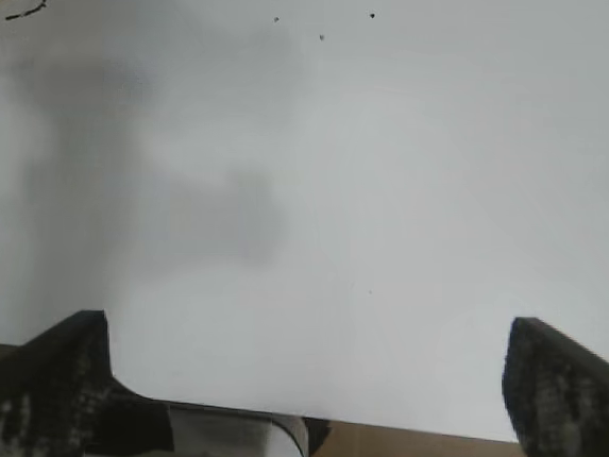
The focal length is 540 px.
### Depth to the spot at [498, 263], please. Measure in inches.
13.9 in

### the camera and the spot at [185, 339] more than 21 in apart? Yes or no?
no

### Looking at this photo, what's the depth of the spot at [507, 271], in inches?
13.8 in

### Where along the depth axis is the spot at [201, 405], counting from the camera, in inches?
14.1 in

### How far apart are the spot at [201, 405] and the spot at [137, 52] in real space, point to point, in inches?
9.6 in

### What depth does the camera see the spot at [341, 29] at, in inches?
14.7 in

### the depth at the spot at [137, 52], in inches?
15.1 in

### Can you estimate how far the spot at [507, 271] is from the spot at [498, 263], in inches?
0.3 in

